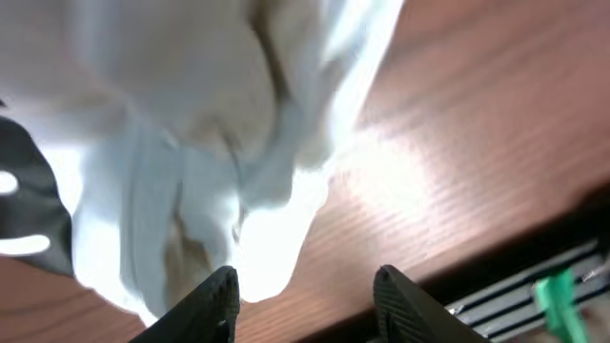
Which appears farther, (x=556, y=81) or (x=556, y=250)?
(x=556, y=250)

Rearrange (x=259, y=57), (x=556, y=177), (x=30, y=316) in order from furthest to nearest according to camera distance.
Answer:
(x=30, y=316), (x=556, y=177), (x=259, y=57)

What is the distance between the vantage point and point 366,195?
0.179 meters

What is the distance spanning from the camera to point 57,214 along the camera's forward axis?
17.5 cm

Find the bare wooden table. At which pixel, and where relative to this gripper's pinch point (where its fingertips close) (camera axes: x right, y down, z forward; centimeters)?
(458, 142), offset (8.2, -5.0, 7.1)

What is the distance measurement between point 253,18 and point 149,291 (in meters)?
0.151

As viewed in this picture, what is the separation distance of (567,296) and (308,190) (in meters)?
0.168

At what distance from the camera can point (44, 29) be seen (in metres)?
0.132

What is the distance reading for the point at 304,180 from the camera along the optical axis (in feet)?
0.546

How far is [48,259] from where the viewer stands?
18.9 cm

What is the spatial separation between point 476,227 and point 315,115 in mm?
126

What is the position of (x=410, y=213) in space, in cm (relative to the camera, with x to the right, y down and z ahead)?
(6.2, 2.5, 18.6)

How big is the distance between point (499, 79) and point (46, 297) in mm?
303

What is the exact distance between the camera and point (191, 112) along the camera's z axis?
0.149m

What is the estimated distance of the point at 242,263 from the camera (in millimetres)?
179

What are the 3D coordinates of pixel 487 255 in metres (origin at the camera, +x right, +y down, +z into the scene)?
(0.119, 0.056, 0.204)

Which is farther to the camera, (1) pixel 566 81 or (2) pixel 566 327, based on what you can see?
(2) pixel 566 327

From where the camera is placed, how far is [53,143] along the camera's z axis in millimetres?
156
